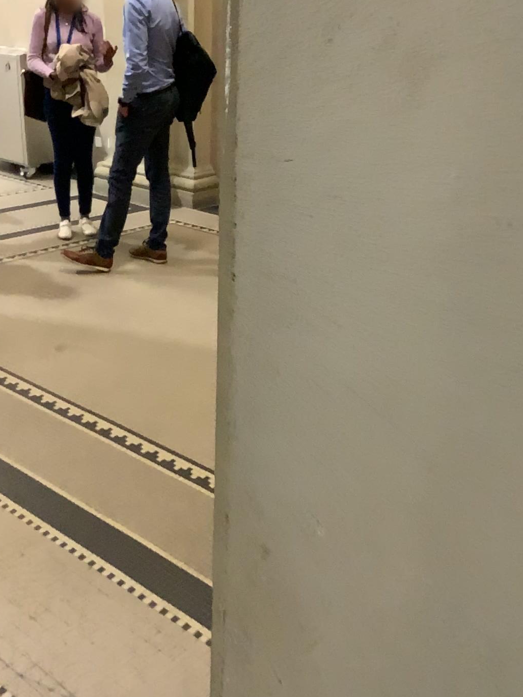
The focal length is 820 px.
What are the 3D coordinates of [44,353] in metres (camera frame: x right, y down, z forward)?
(-0.94, 0.02, 3.53)

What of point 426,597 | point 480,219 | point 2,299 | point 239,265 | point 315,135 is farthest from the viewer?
point 2,299

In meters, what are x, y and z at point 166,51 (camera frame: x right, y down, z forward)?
(-0.50, -1.56, 4.25)

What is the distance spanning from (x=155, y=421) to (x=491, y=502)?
2.45 m

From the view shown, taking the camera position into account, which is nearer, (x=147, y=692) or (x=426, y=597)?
(x=426, y=597)

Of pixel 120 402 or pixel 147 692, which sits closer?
pixel 147 692

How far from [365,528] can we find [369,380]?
13cm

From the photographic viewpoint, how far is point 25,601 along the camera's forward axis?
2.09m

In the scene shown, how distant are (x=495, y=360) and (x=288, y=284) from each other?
0.18 m

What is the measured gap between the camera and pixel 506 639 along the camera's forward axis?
612 mm

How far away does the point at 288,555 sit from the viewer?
731 mm

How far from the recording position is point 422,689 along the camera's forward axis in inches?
26.6

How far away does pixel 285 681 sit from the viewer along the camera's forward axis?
0.78m

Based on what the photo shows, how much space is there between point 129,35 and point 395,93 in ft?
13.4

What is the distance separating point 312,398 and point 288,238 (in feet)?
0.43

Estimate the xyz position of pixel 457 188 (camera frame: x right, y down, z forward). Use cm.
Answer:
(13, -10, 54)

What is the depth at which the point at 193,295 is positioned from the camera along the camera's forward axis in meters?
4.27

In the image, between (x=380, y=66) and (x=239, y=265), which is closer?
(x=380, y=66)

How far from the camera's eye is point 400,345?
0.60 meters

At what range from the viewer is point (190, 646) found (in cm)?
197

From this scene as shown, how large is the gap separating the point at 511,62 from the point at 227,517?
1.51 ft

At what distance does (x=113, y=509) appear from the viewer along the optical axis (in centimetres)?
248

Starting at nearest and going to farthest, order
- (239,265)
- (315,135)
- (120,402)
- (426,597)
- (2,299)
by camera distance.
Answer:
1. (315,135)
2. (426,597)
3. (239,265)
4. (120,402)
5. (2,299)
